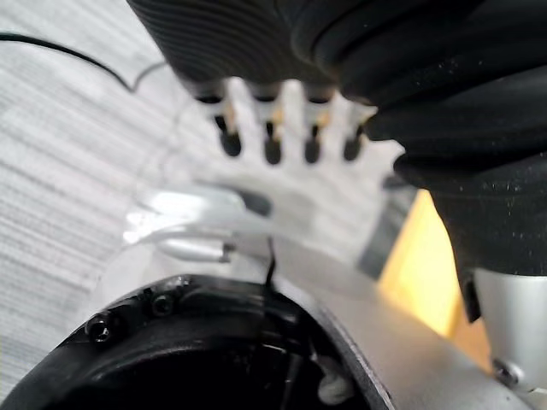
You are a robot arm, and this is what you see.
> Of point x=179, y=124 and point x=183, y=308, which sits deeper in the scene?
Options: point x=183, y=308 | point x=179, y=124
point x=179, y=124
> what is distance of point x=276, y=40 to the camera
Options: 12 cm | 7 cm
7 cm
> Distance from point x=356, y=277 to point x=276, y=40?
Options: 14 cm | 9 cm
9 cm
> is point x=308, y=267 more distant from the lens than point x=59, y=77
Options: Yes | No
No
